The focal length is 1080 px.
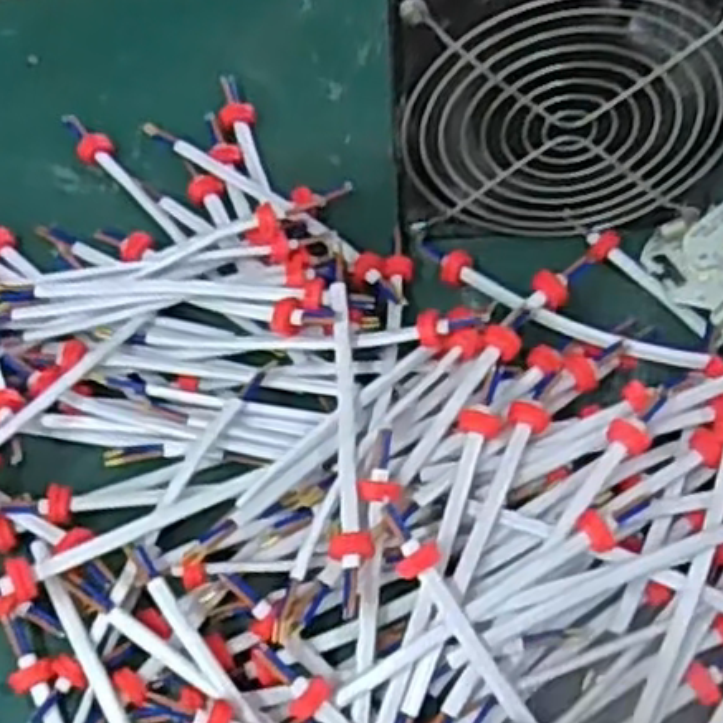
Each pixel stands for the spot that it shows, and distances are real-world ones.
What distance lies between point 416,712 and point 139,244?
20.7 centimetres

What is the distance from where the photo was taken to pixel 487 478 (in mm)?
342

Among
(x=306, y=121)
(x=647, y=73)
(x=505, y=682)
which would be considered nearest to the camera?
(x=505, y=682)

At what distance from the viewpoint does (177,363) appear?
38.7 centimetres

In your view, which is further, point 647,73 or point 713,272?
point 713,272

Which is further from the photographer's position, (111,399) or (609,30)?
(111,399)

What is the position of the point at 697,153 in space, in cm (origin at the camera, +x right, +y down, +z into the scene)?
(11.8, -7.3, 37.9)

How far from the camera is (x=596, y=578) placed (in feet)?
1.078

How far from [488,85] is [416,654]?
0.181 meters

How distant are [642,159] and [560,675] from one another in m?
0.181

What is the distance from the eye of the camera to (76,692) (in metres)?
0.331

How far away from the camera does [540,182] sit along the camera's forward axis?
1.287 feet

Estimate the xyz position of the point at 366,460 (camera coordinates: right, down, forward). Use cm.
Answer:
(0.2, 3.2, 34.0)

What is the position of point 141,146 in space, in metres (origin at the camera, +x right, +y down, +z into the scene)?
(-0.090, -0.088, 0.451)

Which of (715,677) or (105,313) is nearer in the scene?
(715,677)

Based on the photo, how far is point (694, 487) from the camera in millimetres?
345

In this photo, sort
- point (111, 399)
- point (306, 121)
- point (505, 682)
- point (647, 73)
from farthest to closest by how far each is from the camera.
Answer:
1. point (306, 121)
2. point (111, 399)
3. point (647, 73)
4. point (505, 682)

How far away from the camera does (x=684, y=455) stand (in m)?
0.346

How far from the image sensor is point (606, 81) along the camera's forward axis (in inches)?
14.04

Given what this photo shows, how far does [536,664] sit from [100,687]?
135mm

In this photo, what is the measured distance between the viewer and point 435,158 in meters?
0.376

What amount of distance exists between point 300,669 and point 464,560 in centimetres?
6.1

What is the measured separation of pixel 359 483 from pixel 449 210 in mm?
123
